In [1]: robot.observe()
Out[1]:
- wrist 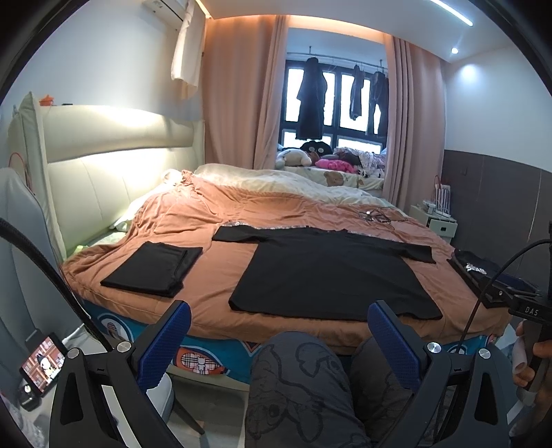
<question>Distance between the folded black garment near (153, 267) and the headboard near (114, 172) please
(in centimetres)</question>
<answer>62.8</answer>
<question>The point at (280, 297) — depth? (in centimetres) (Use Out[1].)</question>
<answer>48.2</answer>
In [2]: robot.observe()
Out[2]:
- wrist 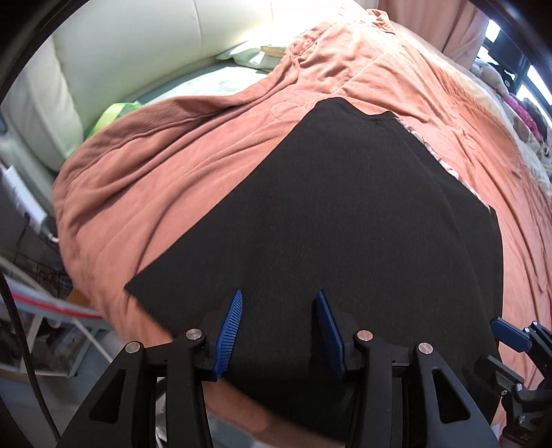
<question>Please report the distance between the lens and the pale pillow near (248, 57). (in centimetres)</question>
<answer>32.5</answer>
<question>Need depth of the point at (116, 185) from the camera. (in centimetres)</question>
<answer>15.0</answer>
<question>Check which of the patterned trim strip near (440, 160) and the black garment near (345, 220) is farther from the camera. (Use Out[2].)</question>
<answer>patterned trim strip</answer>
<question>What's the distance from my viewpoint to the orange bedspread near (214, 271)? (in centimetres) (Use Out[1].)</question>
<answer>58.1</answer>
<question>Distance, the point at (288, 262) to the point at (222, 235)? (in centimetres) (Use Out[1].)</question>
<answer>33.0</answer>
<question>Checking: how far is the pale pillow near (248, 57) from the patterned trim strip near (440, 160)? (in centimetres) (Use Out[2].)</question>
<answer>41.2</answer>
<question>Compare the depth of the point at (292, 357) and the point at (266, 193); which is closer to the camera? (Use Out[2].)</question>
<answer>point at (292, 357)</answer>
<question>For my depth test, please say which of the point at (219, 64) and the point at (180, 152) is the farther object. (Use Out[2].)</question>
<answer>point at (219, 64)</answer>
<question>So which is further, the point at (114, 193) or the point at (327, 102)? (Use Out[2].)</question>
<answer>point at (327, 102)</answer>
